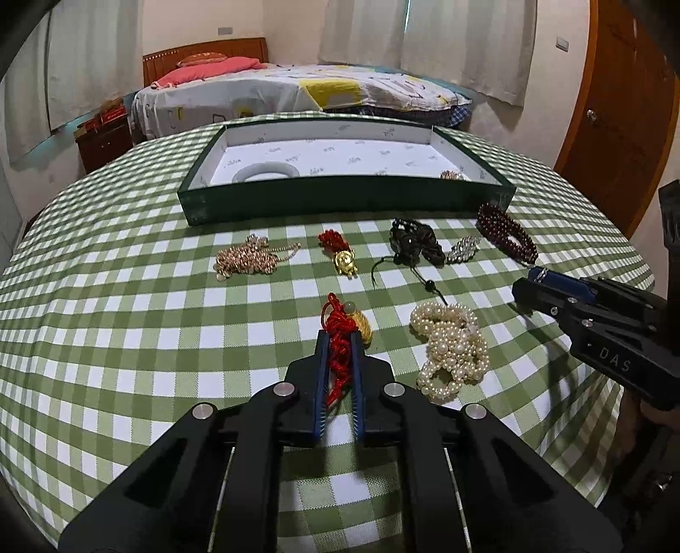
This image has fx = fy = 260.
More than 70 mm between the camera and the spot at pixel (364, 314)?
yes

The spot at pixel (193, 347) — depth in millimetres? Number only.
123

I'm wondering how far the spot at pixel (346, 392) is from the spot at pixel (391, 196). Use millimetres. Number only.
160

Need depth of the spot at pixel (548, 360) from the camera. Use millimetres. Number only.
125

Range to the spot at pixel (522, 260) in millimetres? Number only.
193

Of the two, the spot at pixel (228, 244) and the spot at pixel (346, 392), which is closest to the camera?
spot at pixel (346, 392)

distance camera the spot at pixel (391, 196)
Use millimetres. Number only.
212

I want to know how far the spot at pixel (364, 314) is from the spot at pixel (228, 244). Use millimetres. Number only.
112

